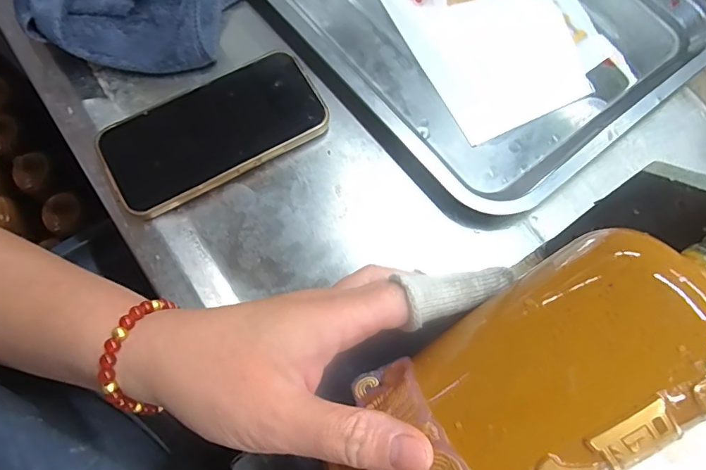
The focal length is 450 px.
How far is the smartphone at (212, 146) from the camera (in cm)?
32.4
